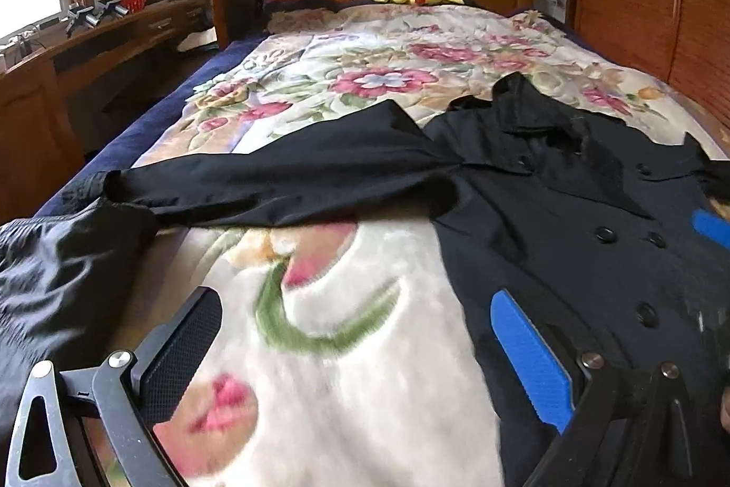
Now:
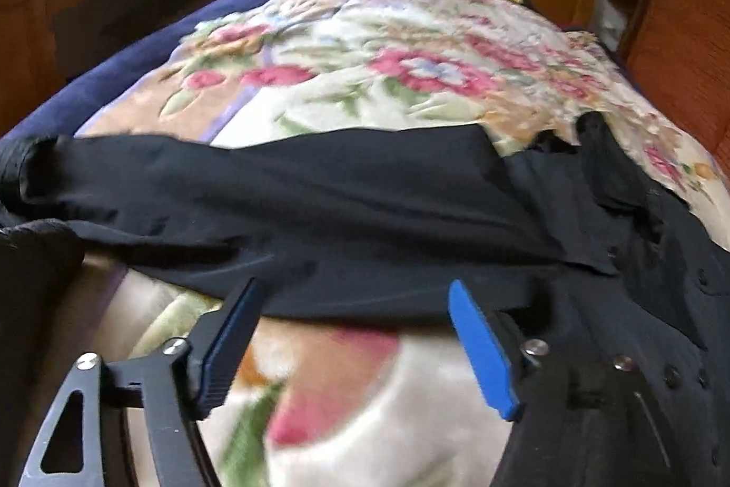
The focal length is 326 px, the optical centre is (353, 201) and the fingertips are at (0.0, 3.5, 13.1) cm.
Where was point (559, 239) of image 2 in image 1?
[462, 154]
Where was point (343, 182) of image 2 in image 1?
[311, 151]
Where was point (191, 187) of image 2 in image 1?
[224, 174]
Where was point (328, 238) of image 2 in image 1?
[307, 181]
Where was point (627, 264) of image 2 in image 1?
[540, 166]
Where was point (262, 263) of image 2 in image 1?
[272, 202]
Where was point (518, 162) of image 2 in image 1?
[435, 121]
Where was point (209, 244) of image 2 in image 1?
[240, 200]
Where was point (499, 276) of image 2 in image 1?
[409, 176]
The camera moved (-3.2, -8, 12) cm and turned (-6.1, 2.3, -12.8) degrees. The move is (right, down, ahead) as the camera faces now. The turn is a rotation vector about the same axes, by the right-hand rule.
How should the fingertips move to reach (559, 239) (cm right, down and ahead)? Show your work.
In image 1: (462, 154)
Lens distortion: too large to triangulate
Depth by eye ≈ 18.9 cm
Right of the camera ≈ 14.1 cm
Down from the camera ≈ 2.6 cm
From the fingertips = (right, down, depth) - fingertips = (14.1, 2.6, 18.9) - (0.0, 3.5, 13.1) = (14.1, -0.9, 5.8) cm
If I closed now, would that point be between the fingertips? no
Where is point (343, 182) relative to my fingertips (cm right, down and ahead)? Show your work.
In image 1: (311, 151)
Lens distortion: small
Without the rotation = (311, 151) rotated by (6.1, -2.3, 12.8) degrees = (313, 105)
Parallax in y = 105 - 182 = -77 px
Pixels from centre = 105 - 201 = -96 px
Depth = (focal length × move down - pixels from centre × move ahead) / parallax = (326 × (-8) - (-96) × 12) / (-77) = (-2608 - (-1152)) / (-77) = -1456 / (-77) = 18.9 cm
Right of the camera = (x - centre x) × depth / focal length = (343 - 353) × 18.9 / 326 = -0.6 cm
Down from the camera = (y - centre y) × depth / focal length = (182 - 201) × 18.9 / 326 = -1.1 cm
From the fingertips = (right, down, depth) - fingertips = (-0.6, -1.1, 18.9) - (0.0, 3.5, 13.1) = (-0.6, -4.6, 5.8) cm
If I closed now, would that point be between the fingertips? no
